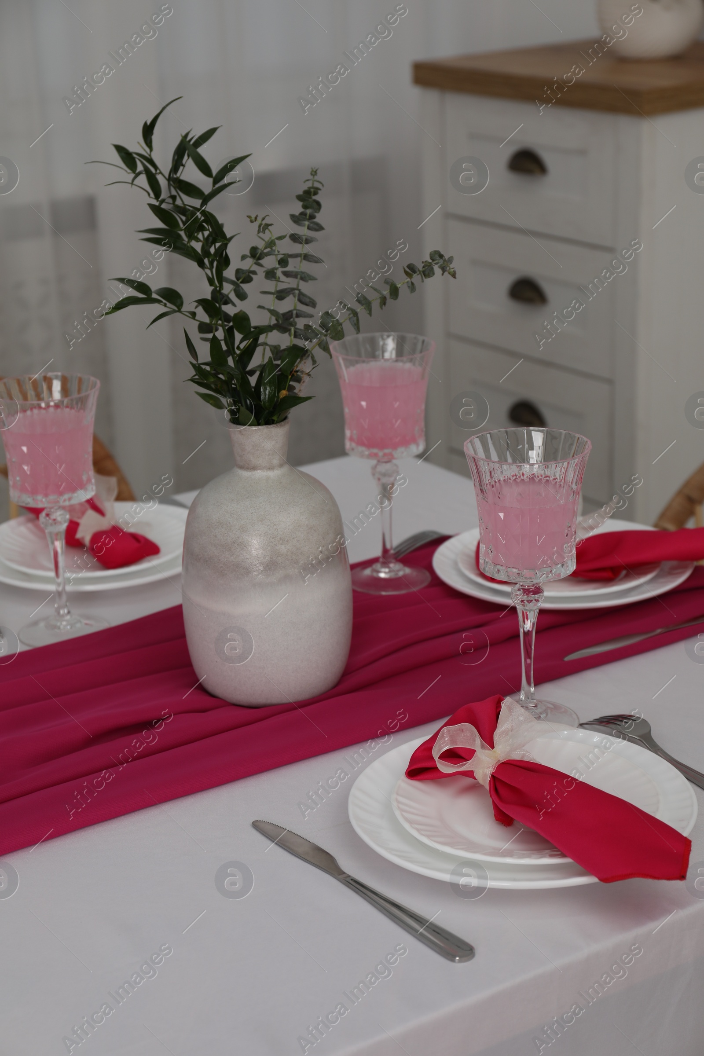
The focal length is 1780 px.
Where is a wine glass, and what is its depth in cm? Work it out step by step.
Pixel: (528, 527)
Opposite edges: (524, 430), (538, 717)
Size in pixels = sqrt((538 - 524)^2 + (717 - 430)^2) = 287 px
True size ≈ 22.3 cm
Distance = focal length * true size / size in pixels = 1780 * 22.3 / 287 = 138.3 cm
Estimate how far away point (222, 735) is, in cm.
139.4
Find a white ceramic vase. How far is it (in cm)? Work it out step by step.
Pixel: (265, 578)
Opposite edges: (258, 426), (271, 702)
Size in pixels = sqrt((271 - 258)^2 + (702 - 426)^2) = 276 px
True size ≈ 22.1 cm
Distance = focal length * true size / size in pixels = 1780 * 22.1 / 276 = 142.5 cm
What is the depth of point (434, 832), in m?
1.237
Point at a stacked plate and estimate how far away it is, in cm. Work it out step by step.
Pixel: (472, 828)
Opposite edges: (358, 831), (691, 787)
Size in pixels = sqrt((691 - 358)^2 + (831 - 787)^2) = 336 px
True size ≈ 23.7 cm
Distance = focal length * true size / size in pixels = 1780 * 23.7 / 336 = 125.6 cm
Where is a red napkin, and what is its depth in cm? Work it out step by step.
Pixel: (566, 809)
Opposite edges: (429, 737), (684, 874)
Size in pixels = sqrt((684 - 429)^2 + (874 - 737)^2) = 289 px
True size ≈ 19.6 cm
Distance = focal length * true size / size in pixels = 1780 * 19.6 / 289 = 120.7 cm
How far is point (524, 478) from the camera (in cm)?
136.4
